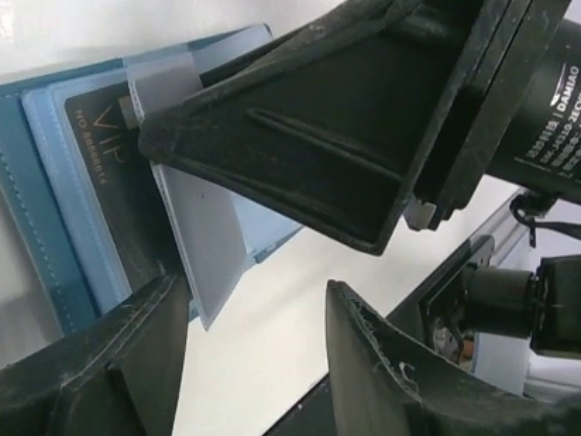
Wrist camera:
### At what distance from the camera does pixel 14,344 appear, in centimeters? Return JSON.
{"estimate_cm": 17.1}

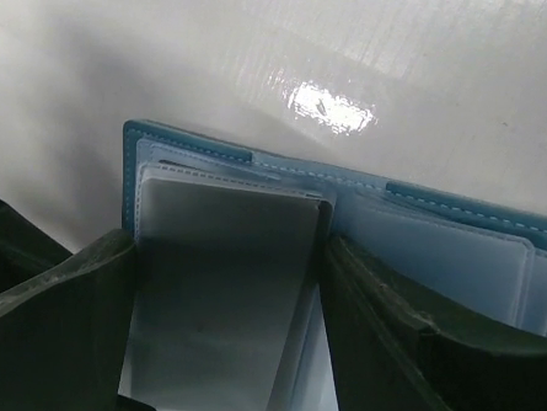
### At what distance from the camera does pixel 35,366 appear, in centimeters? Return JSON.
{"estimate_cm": 6.9}

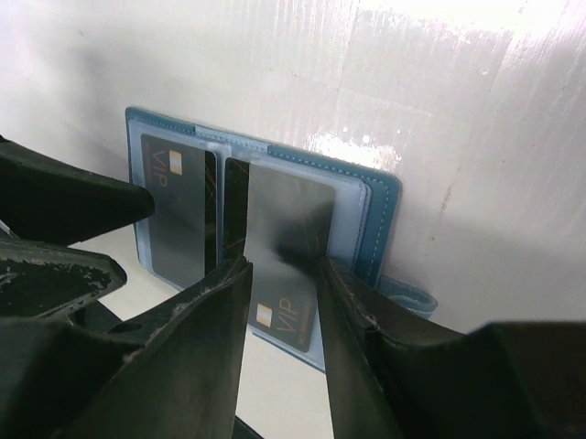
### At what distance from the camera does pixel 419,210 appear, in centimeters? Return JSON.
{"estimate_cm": 12.8}

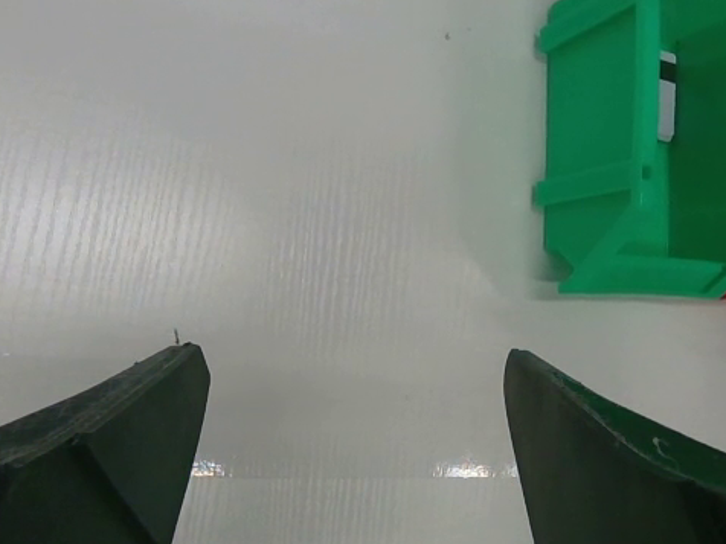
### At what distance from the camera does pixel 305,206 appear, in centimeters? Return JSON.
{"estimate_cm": 28.7}

